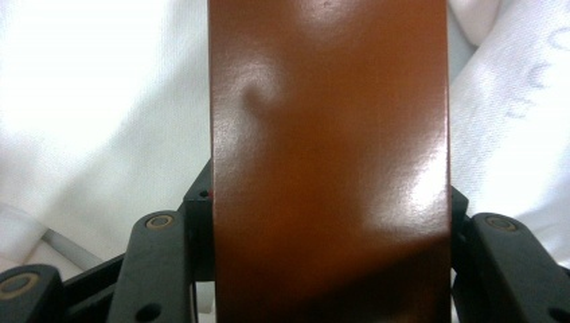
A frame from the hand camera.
Question: Looking from the camera, how much further away is point x=468, y=53 than point x=520, y=90?
Answer: 0.031 metres

Question: What is the depth value of point x=442, y=100?
Answer: 0.070 metres

Question: How far back from the lens is the box seen at x=330, y=162?
Answer: 0.070 metres

Question: Say which is nearer to the lens: point x=188, y=133 or point x=36, y=275.
Answer: Point x=36, y=275

Question: Depth to point x=326, y=167, please.
Answer: 0.070 metres

